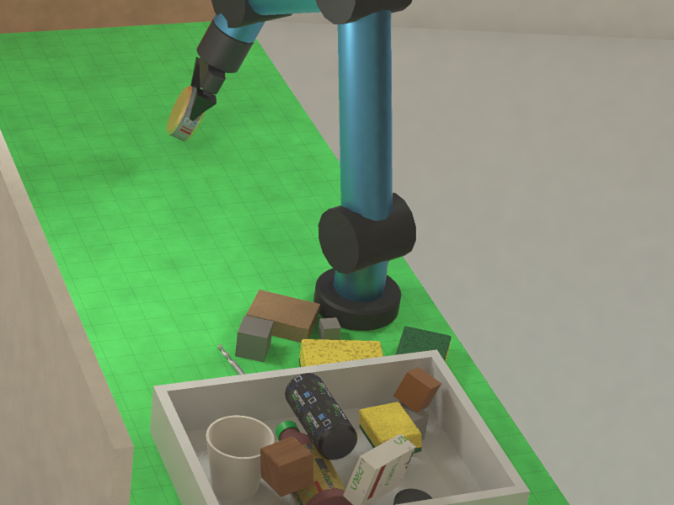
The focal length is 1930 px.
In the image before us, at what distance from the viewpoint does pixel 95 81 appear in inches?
129.76

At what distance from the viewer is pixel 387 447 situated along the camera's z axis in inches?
92.79

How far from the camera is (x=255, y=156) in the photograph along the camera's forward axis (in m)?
3.148

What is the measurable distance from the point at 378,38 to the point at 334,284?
391 mm

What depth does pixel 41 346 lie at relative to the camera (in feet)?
7.191

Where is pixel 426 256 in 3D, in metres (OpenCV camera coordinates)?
(0.211, 0.009, 4.536)

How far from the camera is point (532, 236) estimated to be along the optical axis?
4.663 m

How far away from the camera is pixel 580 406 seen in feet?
13.498

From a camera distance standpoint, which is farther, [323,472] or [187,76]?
[187,76]

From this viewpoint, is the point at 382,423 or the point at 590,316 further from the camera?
the point at 590,316

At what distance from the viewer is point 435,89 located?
17.173 feet

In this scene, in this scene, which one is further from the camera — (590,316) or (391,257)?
(590,316)

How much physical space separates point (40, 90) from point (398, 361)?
0.967 metres

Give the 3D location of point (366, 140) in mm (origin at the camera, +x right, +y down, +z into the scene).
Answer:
(40, -154, 2659)

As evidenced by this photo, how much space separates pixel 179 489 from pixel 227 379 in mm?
173

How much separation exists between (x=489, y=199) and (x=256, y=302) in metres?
2.101

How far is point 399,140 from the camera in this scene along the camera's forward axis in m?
4.977

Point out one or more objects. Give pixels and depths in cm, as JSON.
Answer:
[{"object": "cup", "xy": [236, 455], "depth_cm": 246.8}, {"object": "cube", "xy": [417, 390], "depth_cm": 254.4}]
